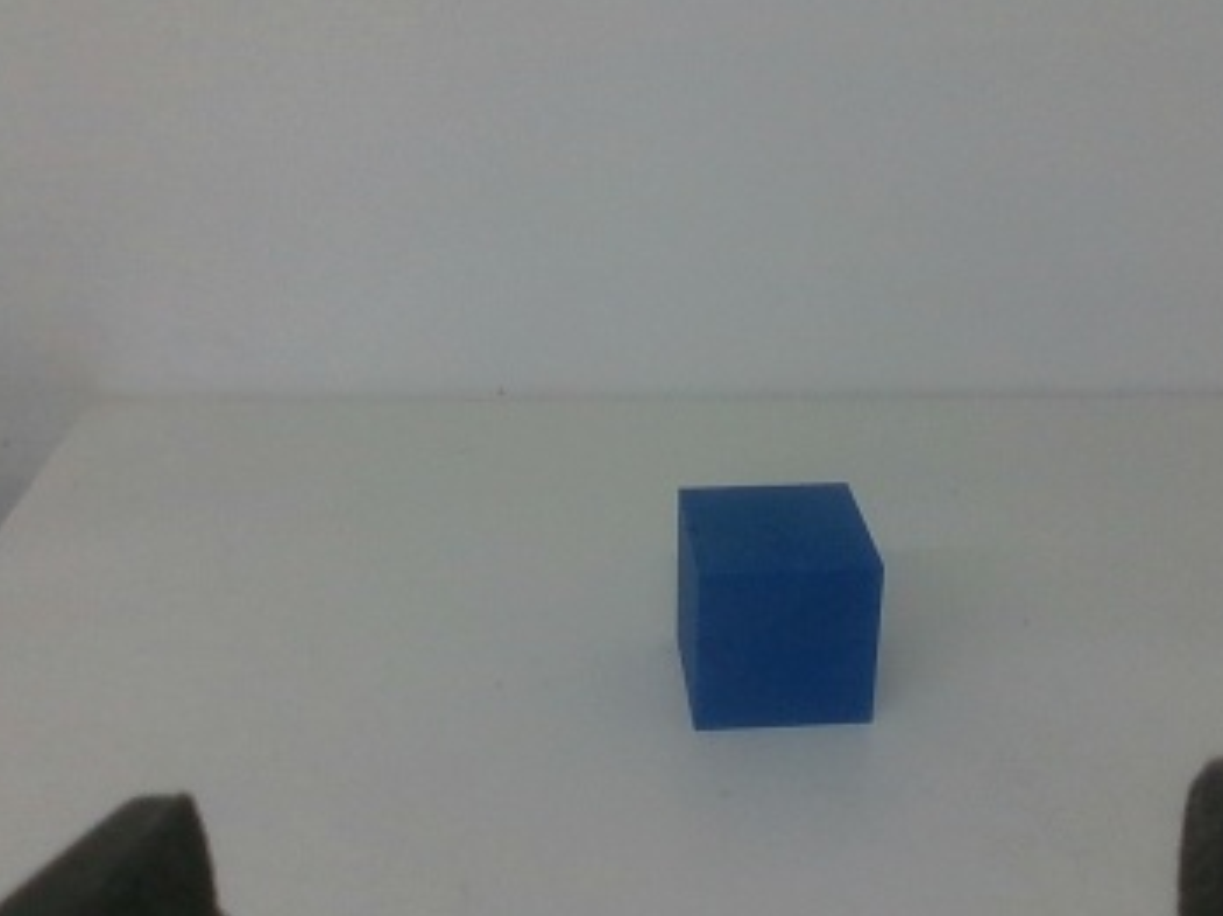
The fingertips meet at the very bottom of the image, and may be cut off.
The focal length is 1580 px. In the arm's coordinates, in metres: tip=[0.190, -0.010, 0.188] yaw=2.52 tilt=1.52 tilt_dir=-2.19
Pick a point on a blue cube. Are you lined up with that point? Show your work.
Blue cube: pixel (780, 603)
Spot straight below the gripper: below the picture
Offset right in the picture ≈ 0.030 m
Offset up in the picture ≈ 0.270 m
Picture right, in the arm's axes = (cos(yaw), sin(yaw)) = (cos(2.52), sin(2.52)) = (-0.813, 0.582)
Picture up, in the arm's axes = (-sin(yaw), cos(yaw)) = (-0.582, -0.813)
Move = offset right × picture right + offset up × picture up = 0.030 × (-0.813, 0.582) + 0.270 × (-0.582, -0.813) = (-0.182, -0.202) m
Goal = tip + move = (0.190, -0.010) + (-0.182, -0.202) = (0.008, -0.212) m
Length of the move = √((-0.182)² + (-0.202)²) = 0.272 m
Lined up (within 0.02 m)? 0.272 ≥ 0.02, so no
